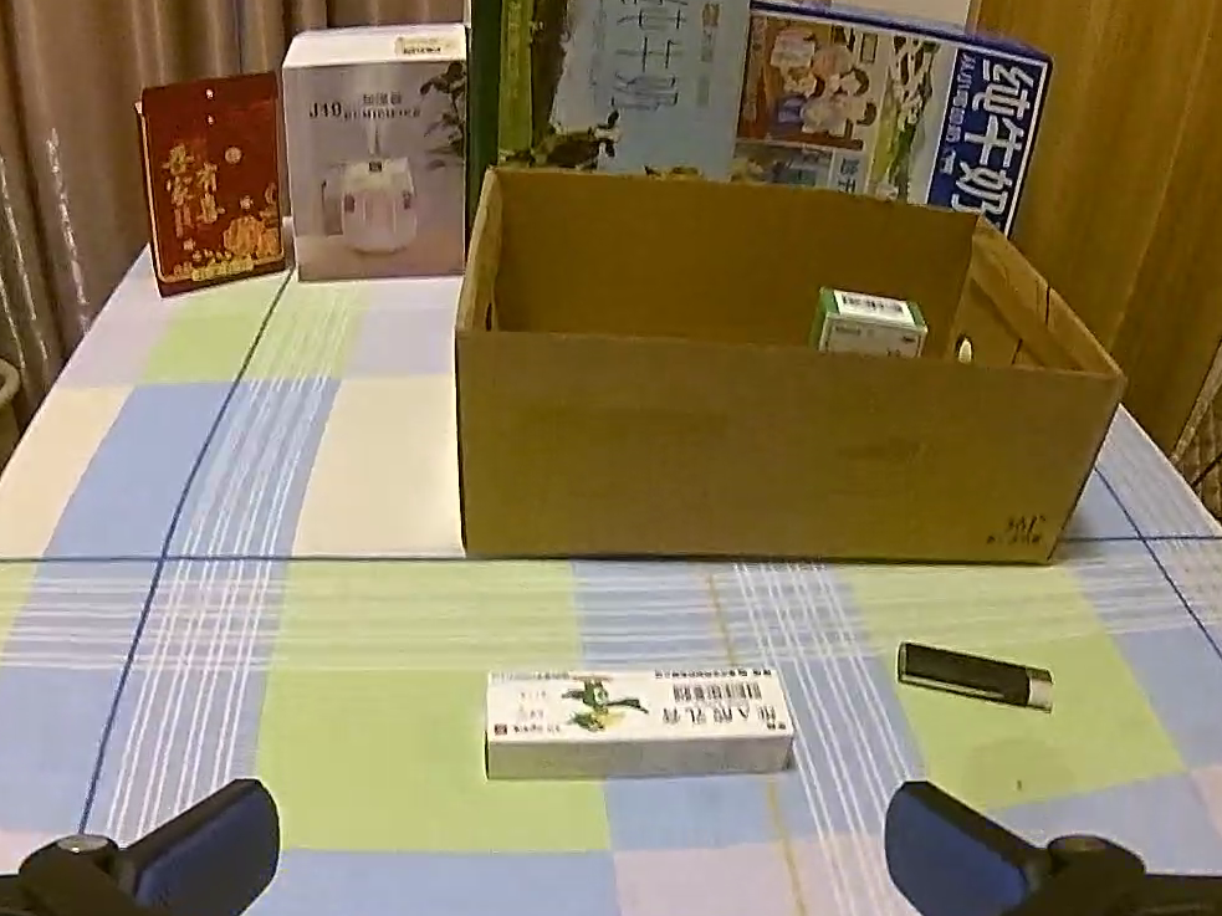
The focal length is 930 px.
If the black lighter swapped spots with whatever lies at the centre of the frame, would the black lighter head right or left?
left

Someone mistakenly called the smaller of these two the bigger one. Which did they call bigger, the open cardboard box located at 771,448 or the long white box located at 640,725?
the long white box

